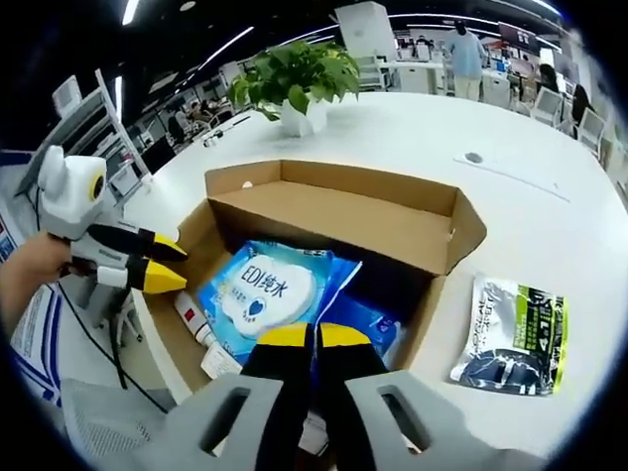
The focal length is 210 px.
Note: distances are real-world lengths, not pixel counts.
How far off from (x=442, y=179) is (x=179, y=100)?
264.96 inches

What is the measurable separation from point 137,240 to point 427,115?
71.7cm

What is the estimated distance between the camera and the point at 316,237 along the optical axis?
6.49 inches

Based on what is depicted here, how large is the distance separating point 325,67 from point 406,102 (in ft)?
1.30

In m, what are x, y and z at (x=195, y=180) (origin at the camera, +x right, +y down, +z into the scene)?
(-0.399, -0.183, 0.610)

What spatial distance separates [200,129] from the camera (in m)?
4.40

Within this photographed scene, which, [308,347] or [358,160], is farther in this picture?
[358,160]

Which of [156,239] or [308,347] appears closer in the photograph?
[308,347]

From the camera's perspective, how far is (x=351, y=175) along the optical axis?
0.29m

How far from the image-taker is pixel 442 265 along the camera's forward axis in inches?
4.65

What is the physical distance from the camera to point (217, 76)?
4.31 meters

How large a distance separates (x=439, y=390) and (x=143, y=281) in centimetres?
28.2

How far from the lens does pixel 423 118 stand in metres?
0.47

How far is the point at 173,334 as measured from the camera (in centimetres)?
15.5

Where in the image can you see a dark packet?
(511, 334)

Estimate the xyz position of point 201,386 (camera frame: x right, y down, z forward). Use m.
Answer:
(-0.084, 0.114, 0.110)

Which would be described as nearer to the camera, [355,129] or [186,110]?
[355,129]

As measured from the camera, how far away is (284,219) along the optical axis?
0.19 metres
